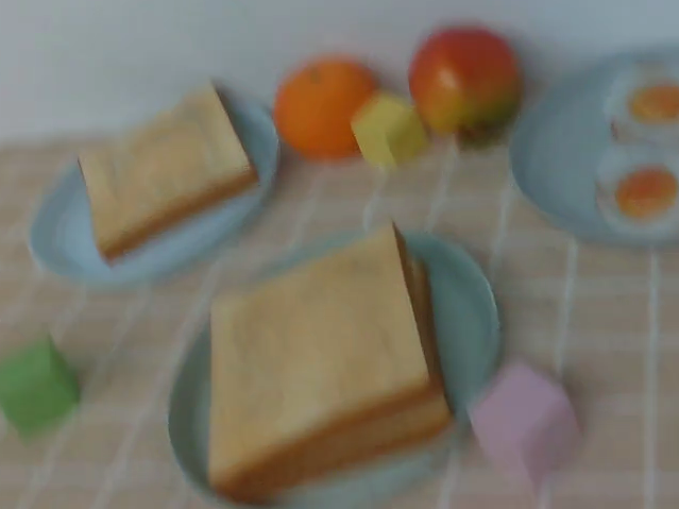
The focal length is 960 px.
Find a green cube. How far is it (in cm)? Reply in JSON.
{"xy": [37, 395], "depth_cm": 55.2}
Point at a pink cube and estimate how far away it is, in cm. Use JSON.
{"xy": [524, 420], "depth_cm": 43.8}
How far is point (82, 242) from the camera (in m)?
0.689
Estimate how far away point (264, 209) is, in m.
0.670
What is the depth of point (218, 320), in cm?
53.1
